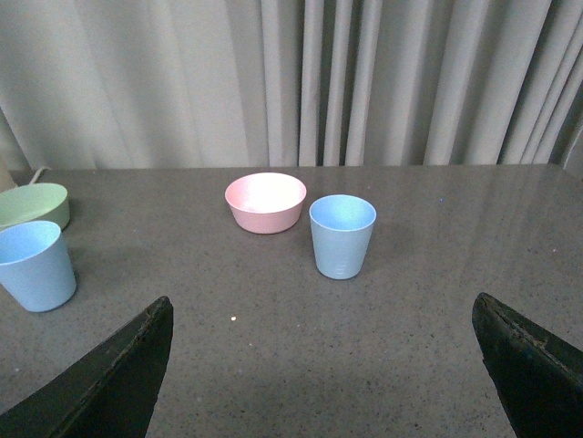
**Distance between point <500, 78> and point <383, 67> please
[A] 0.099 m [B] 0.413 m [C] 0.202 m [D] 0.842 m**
C

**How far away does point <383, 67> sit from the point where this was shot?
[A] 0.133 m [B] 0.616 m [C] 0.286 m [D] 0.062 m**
B

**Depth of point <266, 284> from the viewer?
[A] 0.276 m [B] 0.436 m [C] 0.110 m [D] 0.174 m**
B

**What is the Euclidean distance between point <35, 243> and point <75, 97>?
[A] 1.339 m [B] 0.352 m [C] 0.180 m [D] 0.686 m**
B

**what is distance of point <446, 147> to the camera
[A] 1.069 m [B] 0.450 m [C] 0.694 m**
C

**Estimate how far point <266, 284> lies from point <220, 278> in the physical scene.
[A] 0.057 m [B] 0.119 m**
A

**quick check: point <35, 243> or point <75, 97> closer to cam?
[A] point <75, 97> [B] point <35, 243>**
B

